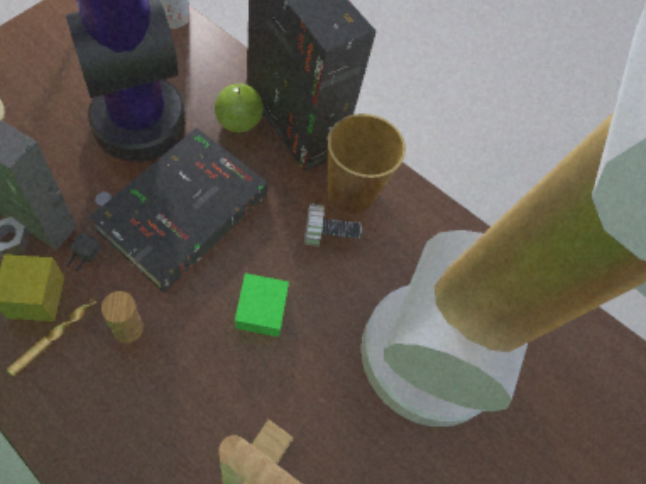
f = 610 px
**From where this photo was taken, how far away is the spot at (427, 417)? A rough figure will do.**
0.62 meters

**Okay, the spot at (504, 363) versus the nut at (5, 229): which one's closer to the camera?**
the spot at (504, 363)

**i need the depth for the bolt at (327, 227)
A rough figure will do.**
0.70 meters

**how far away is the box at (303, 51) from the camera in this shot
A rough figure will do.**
0.62 meters

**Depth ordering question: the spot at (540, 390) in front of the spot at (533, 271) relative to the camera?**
no

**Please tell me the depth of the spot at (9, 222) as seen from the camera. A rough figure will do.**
0.66 meters

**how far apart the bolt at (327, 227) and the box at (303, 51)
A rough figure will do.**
0.20 meters

